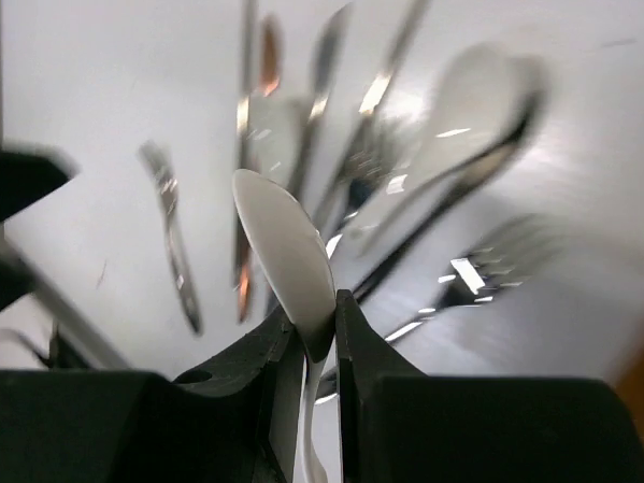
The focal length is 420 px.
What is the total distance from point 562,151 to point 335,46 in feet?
0.449

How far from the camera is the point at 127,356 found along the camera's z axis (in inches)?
17.27

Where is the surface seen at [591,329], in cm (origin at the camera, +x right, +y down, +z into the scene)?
(12.2, 4.0, 18.4)

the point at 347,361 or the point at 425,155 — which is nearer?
the point at 347,361

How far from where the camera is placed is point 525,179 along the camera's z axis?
192 mm

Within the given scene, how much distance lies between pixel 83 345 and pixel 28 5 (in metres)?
0.378

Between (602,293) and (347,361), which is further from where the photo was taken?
(602,293)

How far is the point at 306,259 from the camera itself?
0.325 ft

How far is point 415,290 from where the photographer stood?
23.4 cm

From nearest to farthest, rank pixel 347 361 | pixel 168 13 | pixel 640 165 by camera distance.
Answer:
pixel 347 361 < pixel 640 165 < pixel 168 13

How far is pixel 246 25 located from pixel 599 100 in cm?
21.7

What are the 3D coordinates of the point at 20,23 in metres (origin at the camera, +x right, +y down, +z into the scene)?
(-0.336, -0.244, 0.481)

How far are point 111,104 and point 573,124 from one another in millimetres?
379

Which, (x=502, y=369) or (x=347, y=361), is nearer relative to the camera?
(x=347, y=361)

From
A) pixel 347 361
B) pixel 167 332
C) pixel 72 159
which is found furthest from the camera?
pixel 72 159

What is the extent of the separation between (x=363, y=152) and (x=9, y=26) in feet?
1.656

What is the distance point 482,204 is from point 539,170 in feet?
0.099

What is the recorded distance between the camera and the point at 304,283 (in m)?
0.099

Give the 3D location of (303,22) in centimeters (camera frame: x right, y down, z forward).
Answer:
(-1.1, -13.2, 25.5)

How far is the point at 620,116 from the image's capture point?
168 mm

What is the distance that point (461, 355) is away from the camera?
223 millimetres

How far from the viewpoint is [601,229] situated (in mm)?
177

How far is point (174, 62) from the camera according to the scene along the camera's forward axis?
0.332 meters
